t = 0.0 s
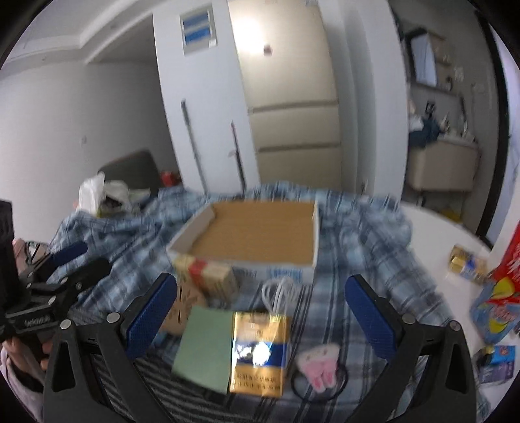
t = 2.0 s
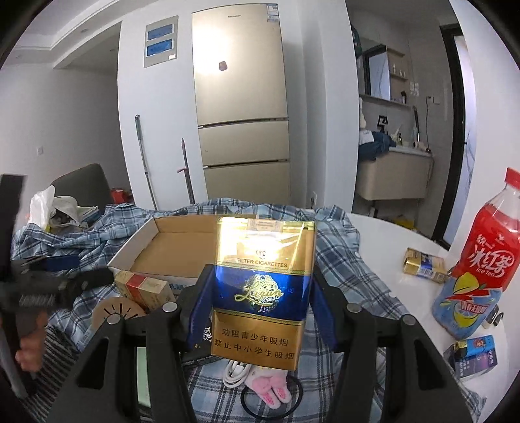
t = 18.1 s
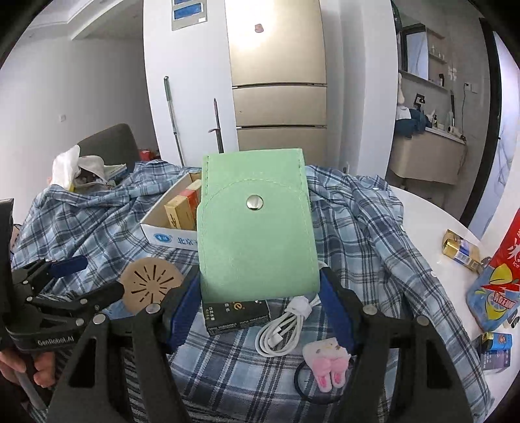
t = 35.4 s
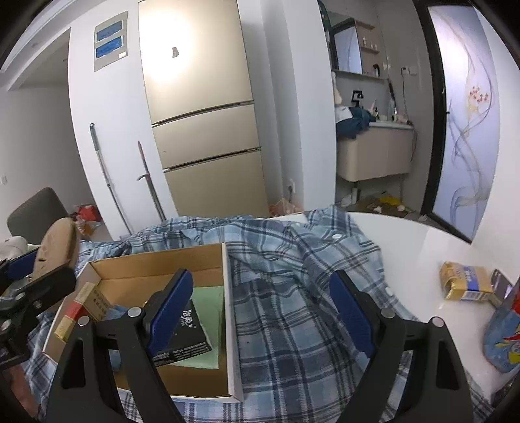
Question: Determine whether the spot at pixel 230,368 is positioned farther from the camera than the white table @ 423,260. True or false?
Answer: false

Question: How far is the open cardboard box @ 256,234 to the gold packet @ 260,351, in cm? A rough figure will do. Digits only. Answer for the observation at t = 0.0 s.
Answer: 25

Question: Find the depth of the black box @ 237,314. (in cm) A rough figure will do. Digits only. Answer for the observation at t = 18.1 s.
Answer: 17

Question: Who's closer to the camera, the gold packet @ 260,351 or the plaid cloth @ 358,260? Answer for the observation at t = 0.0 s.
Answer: gold packet

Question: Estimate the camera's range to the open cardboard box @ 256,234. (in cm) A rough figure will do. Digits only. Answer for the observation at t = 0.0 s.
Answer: 39

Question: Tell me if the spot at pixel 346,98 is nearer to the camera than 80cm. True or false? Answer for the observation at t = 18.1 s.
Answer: false

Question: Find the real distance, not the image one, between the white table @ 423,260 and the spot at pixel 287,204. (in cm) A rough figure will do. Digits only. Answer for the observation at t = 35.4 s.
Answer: 126

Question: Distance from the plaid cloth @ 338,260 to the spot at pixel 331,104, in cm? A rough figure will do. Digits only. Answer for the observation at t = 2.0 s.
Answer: 115

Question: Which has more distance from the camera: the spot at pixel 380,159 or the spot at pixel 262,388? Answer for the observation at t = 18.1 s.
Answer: spot at pixel 380,159

